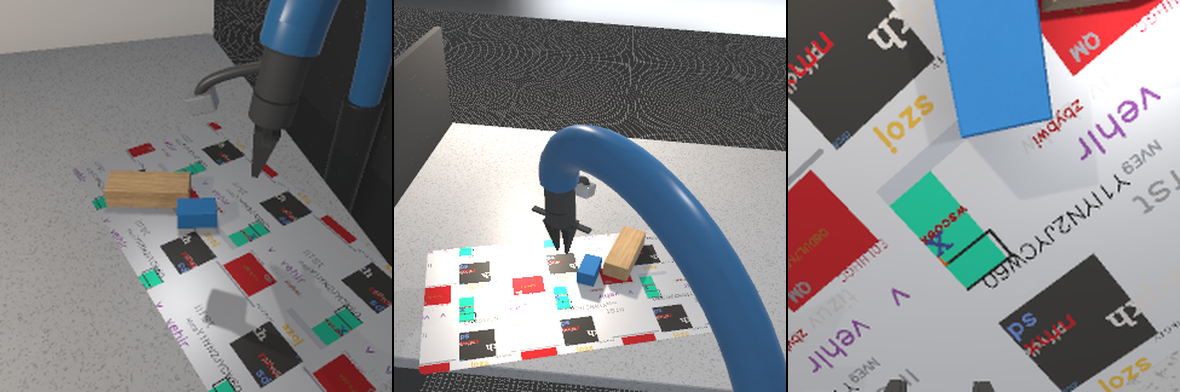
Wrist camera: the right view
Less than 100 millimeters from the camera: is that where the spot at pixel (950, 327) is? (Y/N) N.
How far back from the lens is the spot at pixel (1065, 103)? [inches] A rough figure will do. Approx. 8 inches.
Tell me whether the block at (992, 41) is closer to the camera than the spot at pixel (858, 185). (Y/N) Y.
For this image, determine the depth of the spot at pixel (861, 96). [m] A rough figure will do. Approx. 0.20 meters.
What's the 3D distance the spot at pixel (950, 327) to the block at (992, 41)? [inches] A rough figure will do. Approx. 6 inches.
